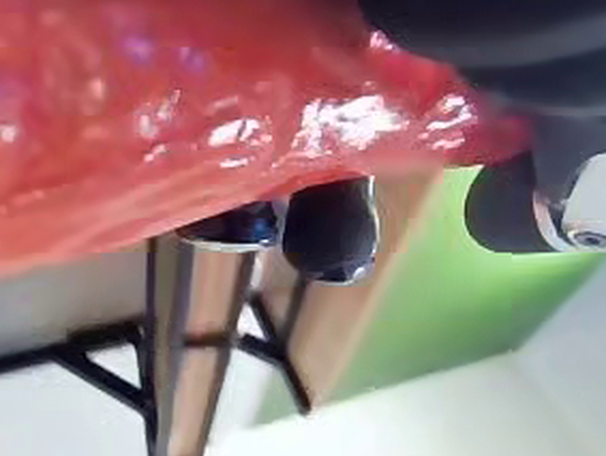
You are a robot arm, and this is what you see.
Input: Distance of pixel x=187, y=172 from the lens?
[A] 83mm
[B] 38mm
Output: [A]
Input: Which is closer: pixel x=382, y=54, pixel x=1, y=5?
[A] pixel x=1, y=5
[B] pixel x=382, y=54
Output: [A]
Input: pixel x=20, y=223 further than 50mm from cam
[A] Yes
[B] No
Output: [A]
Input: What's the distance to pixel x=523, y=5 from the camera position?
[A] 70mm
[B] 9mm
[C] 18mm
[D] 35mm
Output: [A]
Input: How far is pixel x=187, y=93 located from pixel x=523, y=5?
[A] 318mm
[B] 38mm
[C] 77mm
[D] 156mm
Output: [B]
